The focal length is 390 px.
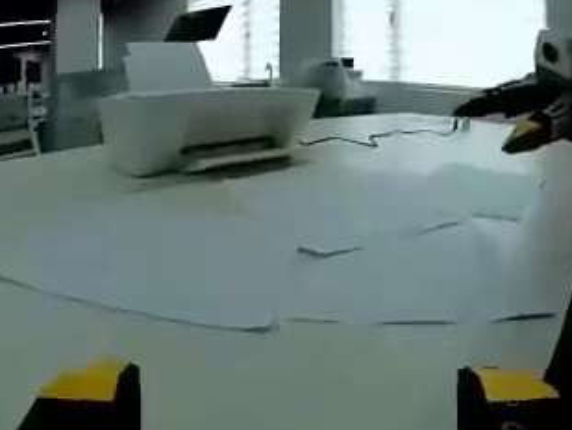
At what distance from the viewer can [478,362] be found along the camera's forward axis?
214mm

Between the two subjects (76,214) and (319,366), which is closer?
(319,366)

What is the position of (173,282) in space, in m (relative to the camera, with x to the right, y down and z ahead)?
(-0.095, 0.058, 0.318)

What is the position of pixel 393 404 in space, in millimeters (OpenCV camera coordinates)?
(58, 104, 189)

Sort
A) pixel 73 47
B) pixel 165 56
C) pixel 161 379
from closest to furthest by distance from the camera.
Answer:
pixel 161 379 < pixel 165 56 < pixel 73 47

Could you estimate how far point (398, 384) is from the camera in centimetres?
20.4

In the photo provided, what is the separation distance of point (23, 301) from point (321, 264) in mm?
269

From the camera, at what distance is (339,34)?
2.98m

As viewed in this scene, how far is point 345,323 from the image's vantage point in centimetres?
26.6

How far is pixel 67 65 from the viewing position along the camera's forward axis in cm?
469.1

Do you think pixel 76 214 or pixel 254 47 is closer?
pixel 76 214

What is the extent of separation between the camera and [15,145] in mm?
2277

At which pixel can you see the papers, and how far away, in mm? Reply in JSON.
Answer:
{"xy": [284, 265], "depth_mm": 353}

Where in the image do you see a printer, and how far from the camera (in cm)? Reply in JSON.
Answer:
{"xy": [200, 126], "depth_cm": 70.5}

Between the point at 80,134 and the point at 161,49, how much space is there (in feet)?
2.42

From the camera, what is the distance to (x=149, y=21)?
5.00 metres

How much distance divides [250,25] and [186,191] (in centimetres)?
362.0

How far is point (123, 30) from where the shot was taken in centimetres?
560.3

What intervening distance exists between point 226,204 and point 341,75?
222.5 centimetres
